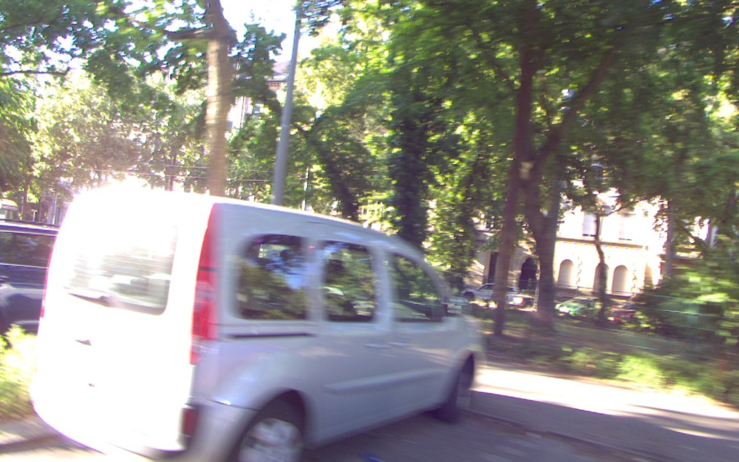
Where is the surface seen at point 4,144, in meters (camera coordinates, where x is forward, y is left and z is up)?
(30.26, 18.88, 4.22)

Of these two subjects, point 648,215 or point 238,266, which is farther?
point 648,215

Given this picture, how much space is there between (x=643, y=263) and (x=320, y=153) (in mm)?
32000

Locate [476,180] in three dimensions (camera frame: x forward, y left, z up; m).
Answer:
(18.00, -3.48, 1.57)

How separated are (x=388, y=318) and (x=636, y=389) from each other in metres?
5.49

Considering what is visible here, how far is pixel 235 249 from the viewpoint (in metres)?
3.10

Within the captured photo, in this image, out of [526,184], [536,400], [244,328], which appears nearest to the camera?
[244,328]

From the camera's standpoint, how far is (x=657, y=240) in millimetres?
38743

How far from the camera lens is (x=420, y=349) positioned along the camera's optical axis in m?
4.57

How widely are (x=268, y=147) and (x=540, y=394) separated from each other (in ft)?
40.3

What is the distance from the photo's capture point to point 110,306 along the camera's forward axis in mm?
3219

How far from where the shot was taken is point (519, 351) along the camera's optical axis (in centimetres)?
938

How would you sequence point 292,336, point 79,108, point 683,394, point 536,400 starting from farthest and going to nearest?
point 79,108 > point 683,394 > point 536,400 > point 292,336

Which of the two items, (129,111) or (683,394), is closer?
(683,394)

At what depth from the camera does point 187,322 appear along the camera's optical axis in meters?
2.94

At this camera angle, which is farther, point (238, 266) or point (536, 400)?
point (536, 400)

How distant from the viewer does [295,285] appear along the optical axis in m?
3.52

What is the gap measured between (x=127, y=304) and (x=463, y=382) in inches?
128

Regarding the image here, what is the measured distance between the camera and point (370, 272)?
4222 mm

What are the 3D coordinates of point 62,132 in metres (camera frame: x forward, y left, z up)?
(41.24, 21.72, 6.64)

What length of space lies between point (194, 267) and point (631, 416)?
5.31 metres

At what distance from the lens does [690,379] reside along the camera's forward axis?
7.82 metres

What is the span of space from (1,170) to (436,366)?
97.7ft
